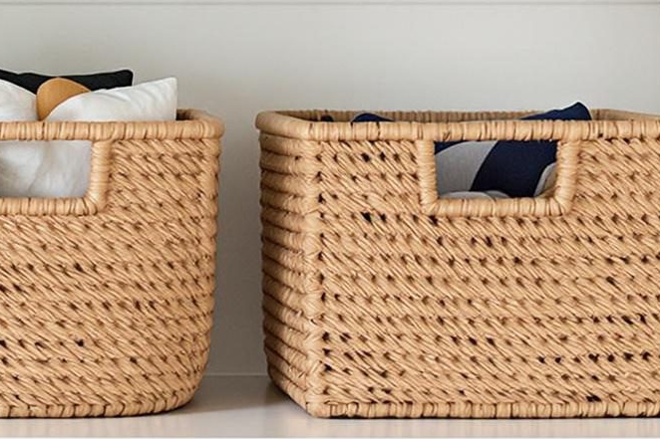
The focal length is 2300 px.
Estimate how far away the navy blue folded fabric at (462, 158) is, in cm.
208.6
